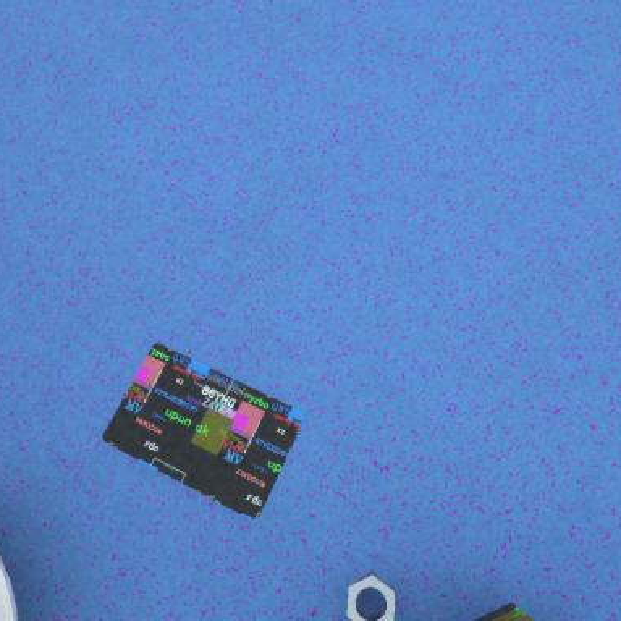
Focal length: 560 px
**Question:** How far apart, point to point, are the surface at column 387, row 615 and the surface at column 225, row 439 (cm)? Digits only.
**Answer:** 10

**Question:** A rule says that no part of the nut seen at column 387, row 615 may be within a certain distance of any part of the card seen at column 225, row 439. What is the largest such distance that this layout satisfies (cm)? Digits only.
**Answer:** 5

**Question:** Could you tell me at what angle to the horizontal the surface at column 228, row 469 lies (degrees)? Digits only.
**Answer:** 0

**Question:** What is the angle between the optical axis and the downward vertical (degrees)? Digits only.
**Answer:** 17

